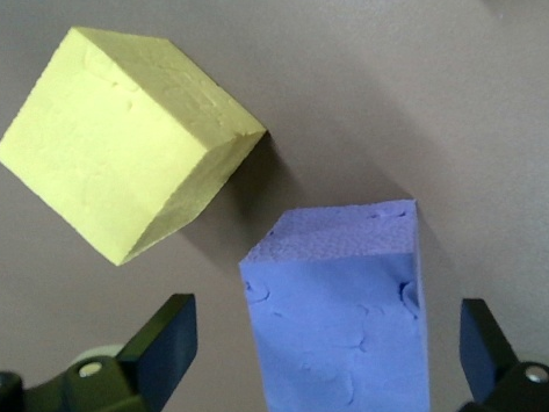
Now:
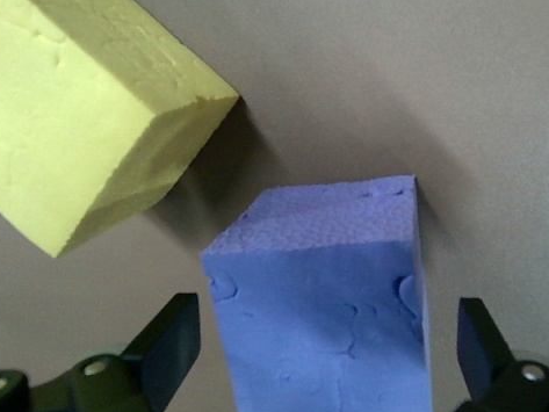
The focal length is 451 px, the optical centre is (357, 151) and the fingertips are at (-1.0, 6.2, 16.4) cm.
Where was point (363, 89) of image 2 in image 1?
[372, 126]
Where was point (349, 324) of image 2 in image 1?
[361, 322]
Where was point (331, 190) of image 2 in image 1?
[344, 212]
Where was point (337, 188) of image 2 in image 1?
[348, 210]
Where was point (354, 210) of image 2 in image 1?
[364, 229]
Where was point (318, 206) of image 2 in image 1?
[334, 225]
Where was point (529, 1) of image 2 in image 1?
[511, 55]
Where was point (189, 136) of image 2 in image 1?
[225, 165]
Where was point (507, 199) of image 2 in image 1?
[495, 220]
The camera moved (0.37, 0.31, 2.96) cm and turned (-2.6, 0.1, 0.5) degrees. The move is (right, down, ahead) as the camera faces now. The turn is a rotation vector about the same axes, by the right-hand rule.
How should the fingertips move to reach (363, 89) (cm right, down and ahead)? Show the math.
Same point in image 1: (372, 126)
Lens distortion: small
With the camera's turn undone = (372, 126) rotated by (2.6, -0.1, -0.5) degrees = (371, 105)
Parallax in y = 105 - 89 = 16 px
Pixels from centre = 105 - 151 = -46 px
Depth = (focal length * move down - pixels from centre * move ahead) / parallax = (451 * 0.31 - (-46) * 2.96) / 16 = (139.81 - (-136.16)) / 16 = 275.97 / 16 = 17.2 cm
Right of the camera = (x - centre x) * depth / focal length = (363 - 357) * 17.2 / 451 = 0.2 cm
Down from the camera = (y - centre y) * depth / focal length = (89 - 151) * 17.2 / 451 = -2.4 cm
Offset = (right, down, depth) - fingertips = (0.2, -2.4, 17.2) - (-1.0, 6.2, 16.4) = (1.2, -8.6, 0.8) cm
Would the fingertips close on that exact spot? no
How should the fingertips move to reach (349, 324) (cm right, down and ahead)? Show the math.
Same point in image 1: (361, 322)
Lens distortion: small
With the camera's turn undone = (361, 322) rotated by (2.6, -0.1, -0.5) degrees = (362, 299)
Parallax in y = 299 - 324 = -25 px
Pixels from centre = 299 - 151 = 148 px
Depth = (focal length * move down - pixels from centre * move ahead) / parallax = (451 * 0.31 - 148 * 2.96) / (-25) = (139.81 - 438.08) / (-25) = -298.27 / (-25) = 11.9 cm
Right of the camera = (x - centre x) * depth / focal length = (349 - 357) * 11.9 / 451 = -0.2 cm
Down from the camera = (y - centre y) * depth / focal length = (324 - 151) * 11.9 / 451 = 4.6 cm
Offset = (right, down, depth) - fingertips = (-0.2, 4.6, 11.9) - (-1.0, 6.2, 16.4) = (0.8, -1.6, -4.5) cm
Would the fingertips close on that exact spot? no
